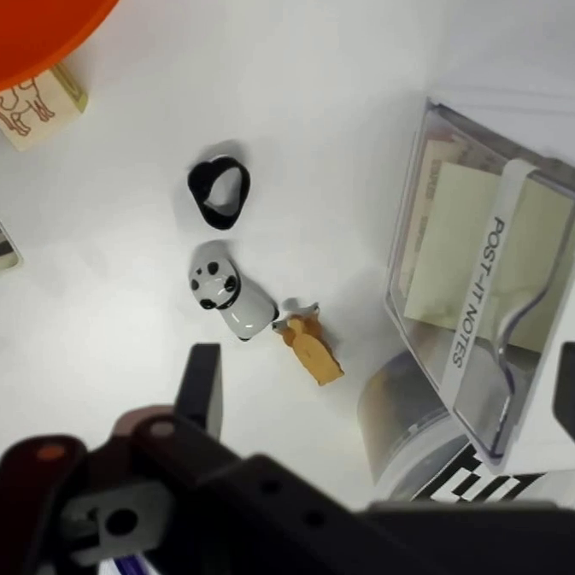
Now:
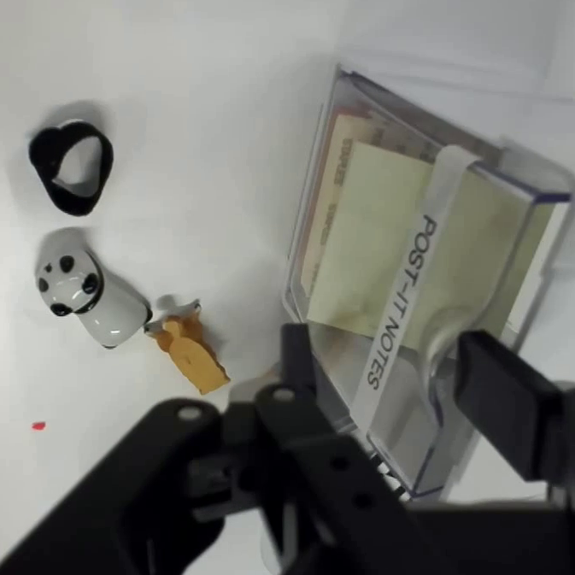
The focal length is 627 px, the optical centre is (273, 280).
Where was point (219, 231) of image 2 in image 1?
[334, 244]
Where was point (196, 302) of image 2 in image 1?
[315, 305]
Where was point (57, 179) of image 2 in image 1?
[208, 202]
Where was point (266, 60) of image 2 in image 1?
[372, 101]
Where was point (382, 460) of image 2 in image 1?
[464, 427]
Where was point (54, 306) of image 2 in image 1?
[202, 301]
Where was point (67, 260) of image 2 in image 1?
[213, 265]
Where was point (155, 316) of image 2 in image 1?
[281, 315]
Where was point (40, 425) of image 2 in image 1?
hidden
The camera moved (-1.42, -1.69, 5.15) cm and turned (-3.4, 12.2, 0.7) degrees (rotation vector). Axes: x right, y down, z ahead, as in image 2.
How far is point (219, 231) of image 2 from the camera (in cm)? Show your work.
Same point in image 1: (334, 244)
Lens distortion: small
Without the rotation = (334, 244) rotated by (3.4, -12.2, -0.7) degrees = (199, 206)
Disparity in y = 206 − 231 = -25 px
Pixels from centre = 206 − 280 = -74 px
Depth = (focal length × move down − pixels from centre × move ahead) ÷ disparity = (627 × (-1.69) − (-74) × 5.15) ÷ (-25) = (-1059.63 − (-381.1)) ÷ (-25) = -678.53 ÷ (-25) = 27.1 cm
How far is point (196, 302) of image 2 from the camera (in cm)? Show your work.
Same point in image 1: (315, 305)
Lens distortion: small
Without the rotation = (315, 305) rotated by (3.4, -12.2, -0.7) degrees = (181, 268)
Disparity in y = 268 − 302 = -34 px
Pixels from centre = 268 − 280 = -12 px
Depth = (focal length × move down − pixels from centre × move ahead) ÷ disparity = (627 × (-1.69) − (-12) × 5.15) ÷ (-34) = (-1059.63 − (-61.8)) ÷ (-34) = -997.83 ÷ (-34) = 29.3 cm
